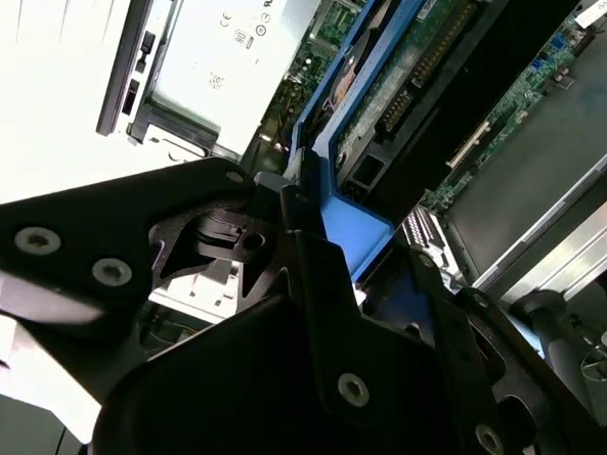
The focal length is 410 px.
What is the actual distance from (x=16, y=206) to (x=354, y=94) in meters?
0.121

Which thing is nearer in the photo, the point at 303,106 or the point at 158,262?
the point at 158,262

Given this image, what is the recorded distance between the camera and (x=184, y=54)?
10.53 inches

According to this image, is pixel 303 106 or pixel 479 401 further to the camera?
pixel 303 106

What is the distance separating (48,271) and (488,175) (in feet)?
1.506

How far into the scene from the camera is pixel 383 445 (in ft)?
0.208

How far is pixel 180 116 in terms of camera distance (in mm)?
292

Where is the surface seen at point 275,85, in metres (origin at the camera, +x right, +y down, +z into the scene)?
(-0.019, -0.099, 0.279)

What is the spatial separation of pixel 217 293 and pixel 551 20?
21.83 inches

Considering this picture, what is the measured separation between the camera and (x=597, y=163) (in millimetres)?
292

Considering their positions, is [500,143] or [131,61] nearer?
[131,61]

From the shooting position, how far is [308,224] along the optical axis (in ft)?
0.356

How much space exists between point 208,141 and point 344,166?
181mm

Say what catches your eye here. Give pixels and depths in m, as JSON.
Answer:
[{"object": "disk", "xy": [425, 59], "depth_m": 0.118}]

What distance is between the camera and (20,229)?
6.7 centimetres

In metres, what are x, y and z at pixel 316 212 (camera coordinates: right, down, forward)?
(0.004, -0.004, 0.115)

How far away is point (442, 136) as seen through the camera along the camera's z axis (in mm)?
119

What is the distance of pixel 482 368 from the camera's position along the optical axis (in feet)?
0.288
